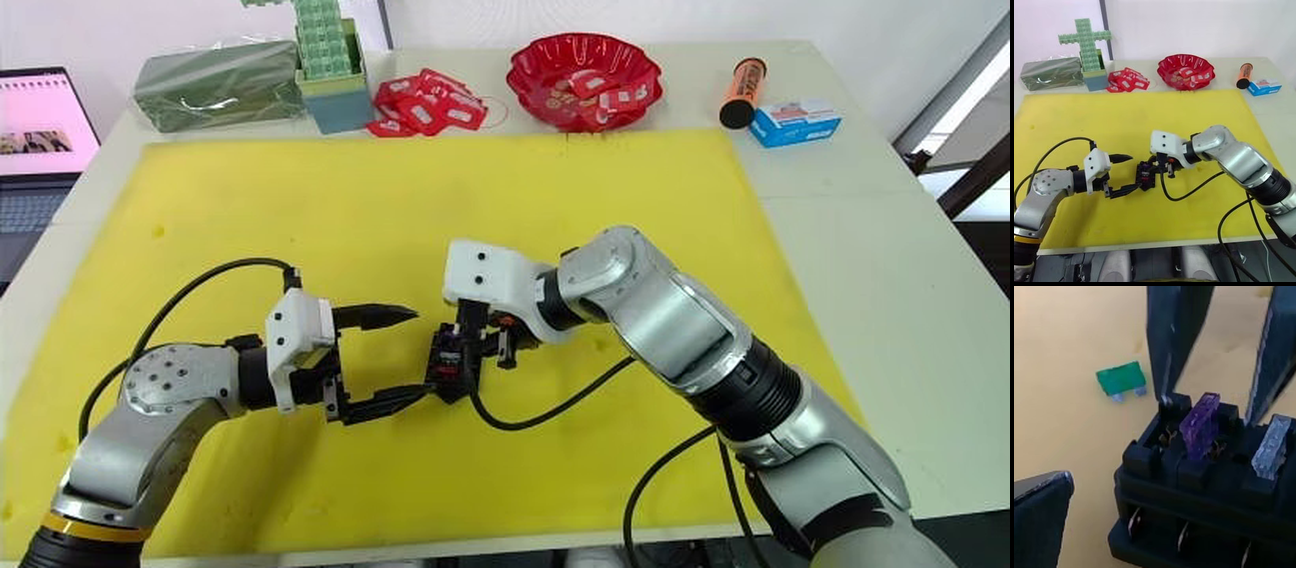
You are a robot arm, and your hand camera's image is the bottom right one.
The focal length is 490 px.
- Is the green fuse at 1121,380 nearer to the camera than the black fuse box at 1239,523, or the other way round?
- The black fuse box
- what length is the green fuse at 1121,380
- 1.8 cm
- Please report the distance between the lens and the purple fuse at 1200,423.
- 12.8 cm
